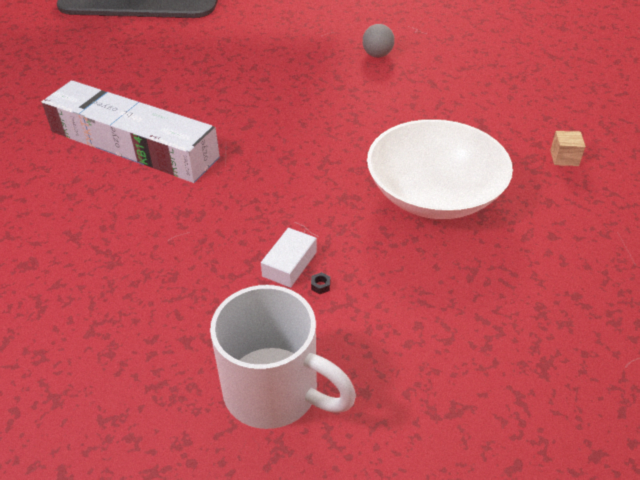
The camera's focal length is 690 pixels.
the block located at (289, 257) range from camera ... 58.8 cm
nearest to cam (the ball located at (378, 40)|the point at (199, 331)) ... the point at (199, 331)
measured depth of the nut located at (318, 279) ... 59.0 cm
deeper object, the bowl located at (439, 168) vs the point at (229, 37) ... the point at (229, 37)
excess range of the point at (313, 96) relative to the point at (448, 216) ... 18.4 cm
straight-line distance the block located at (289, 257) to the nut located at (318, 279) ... 3.1 cm
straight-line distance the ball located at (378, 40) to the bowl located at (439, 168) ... 21.9 cm
